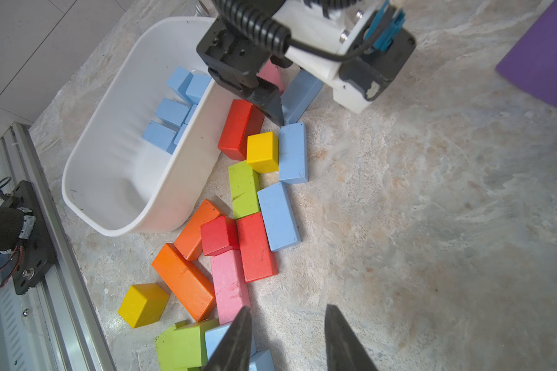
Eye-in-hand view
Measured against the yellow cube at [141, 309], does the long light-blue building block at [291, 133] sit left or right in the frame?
right

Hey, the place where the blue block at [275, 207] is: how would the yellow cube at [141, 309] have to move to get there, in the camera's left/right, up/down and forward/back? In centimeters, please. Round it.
14 centimetres right / 10 centimetres up / 0 centimetres forward

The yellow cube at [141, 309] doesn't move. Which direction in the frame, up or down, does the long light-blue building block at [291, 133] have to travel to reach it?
down

